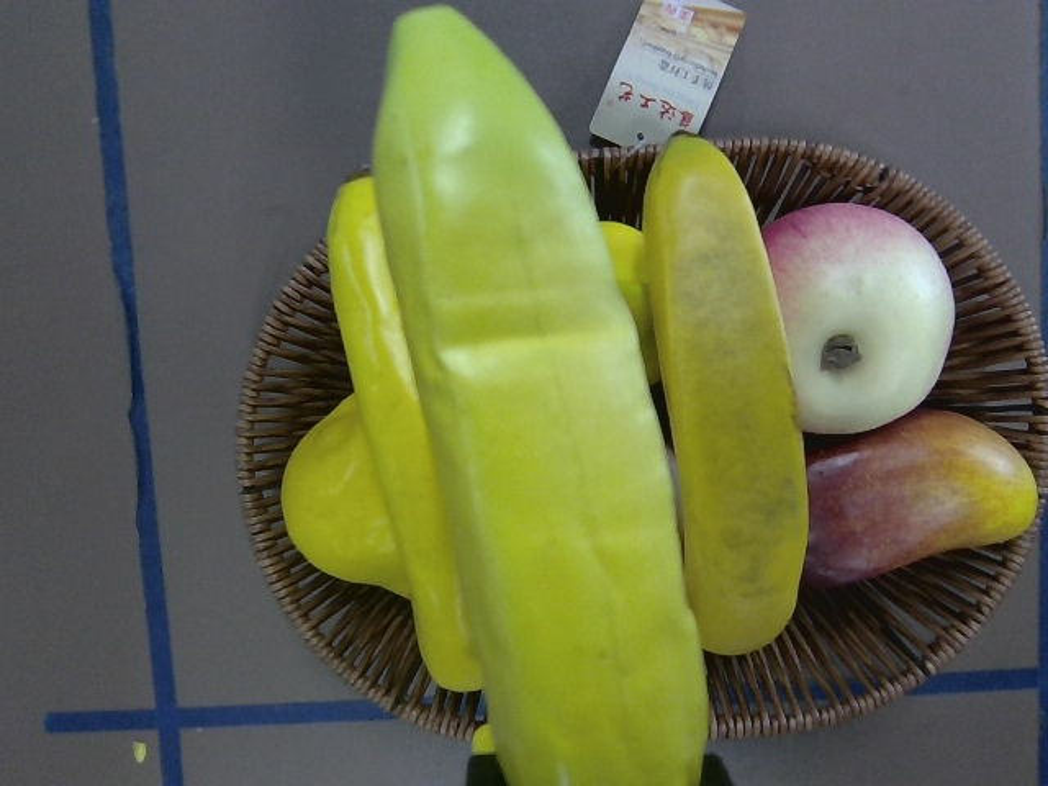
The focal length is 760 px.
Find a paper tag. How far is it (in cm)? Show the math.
Location: (672, 64)
Edges: (621, 53), (715, 92)
Size in the image = √((715 − 621)² + (92 − 53)²) = 102 px
Actual size ≈ 4.2 cm
Distance = focal length × actual size / size in the image = 760 × 4.2 / 102 = 31.3 cm
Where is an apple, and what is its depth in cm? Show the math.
Location: (863, 290)
Edges: (846, 204), (888, 421)
Size in the image = √((888 − 846)² + (421 − 204)²) = 221 px
Actual size ≈ 7.6 cm
Distance = focal length × actual size / size in the image = 760 × 7.6 / 221 = 26.1 cm
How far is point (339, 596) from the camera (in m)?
0.313
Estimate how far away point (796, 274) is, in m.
0.250
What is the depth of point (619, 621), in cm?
12.2
